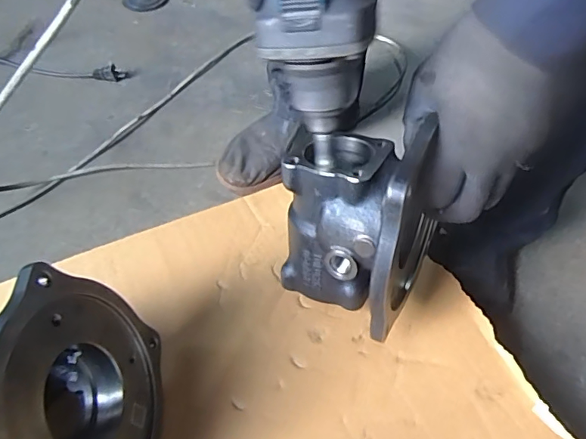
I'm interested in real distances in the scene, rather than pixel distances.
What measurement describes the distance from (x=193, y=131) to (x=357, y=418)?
0.565 meters

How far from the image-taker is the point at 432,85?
12.86 inches

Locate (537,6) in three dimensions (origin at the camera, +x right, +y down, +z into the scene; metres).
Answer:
(0.139, -0.120, 0.285)

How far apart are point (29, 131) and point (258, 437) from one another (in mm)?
682

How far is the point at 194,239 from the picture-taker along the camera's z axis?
0.471 m

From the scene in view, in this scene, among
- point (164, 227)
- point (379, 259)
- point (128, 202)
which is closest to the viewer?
point (379, 259)

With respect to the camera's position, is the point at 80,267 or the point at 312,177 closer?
the point at 312,177

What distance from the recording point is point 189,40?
0.950 meters

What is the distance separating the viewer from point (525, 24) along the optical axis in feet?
0.949

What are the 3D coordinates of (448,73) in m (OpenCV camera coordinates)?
(0.100, -0.093, 0.317)

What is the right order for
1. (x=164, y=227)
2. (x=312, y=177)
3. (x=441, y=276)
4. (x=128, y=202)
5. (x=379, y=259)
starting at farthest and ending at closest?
1. (x=128, y=202)
2. (x=164, y=227)
3. (x=441, y=276)
4. (x=312, y=177)
5. (x=379, y=259)

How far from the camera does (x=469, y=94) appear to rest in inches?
11.93

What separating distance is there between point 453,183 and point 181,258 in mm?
262

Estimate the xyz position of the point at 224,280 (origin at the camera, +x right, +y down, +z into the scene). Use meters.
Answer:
(-0.065, 0.059, 0.436)

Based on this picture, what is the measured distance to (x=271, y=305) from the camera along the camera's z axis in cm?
41.9

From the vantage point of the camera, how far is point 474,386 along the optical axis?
0.367 metres

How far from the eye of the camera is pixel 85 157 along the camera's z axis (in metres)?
0.737

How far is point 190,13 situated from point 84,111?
36.7 cm

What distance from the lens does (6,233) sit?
0.648 meters

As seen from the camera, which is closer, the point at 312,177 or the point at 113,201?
the point at 312,177

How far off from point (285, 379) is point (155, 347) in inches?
4.31

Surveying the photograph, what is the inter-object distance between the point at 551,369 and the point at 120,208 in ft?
1.897

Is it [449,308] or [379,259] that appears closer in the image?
[379,259]
